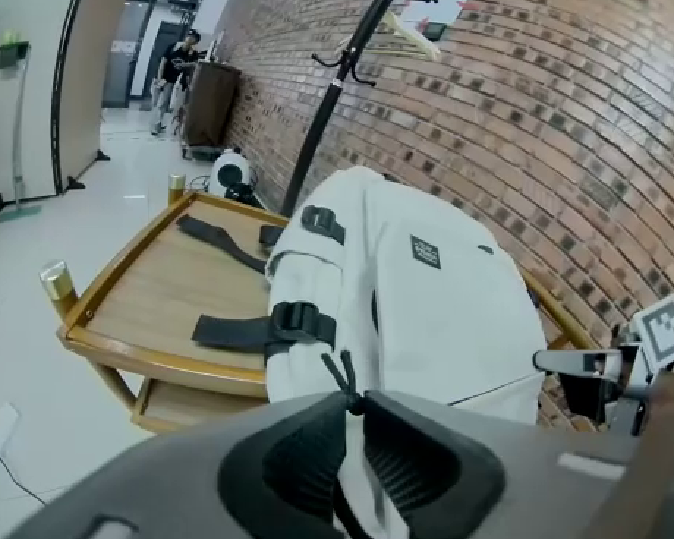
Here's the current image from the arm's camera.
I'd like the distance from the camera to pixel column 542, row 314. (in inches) 20.7 inches
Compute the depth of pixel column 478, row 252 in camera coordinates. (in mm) 273 millimetres
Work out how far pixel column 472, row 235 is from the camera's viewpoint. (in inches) 12.1 inches
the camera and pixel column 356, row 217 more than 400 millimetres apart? No
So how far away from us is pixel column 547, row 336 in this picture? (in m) 0.514 metres
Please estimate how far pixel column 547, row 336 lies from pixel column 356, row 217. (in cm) 74.8 centimetres
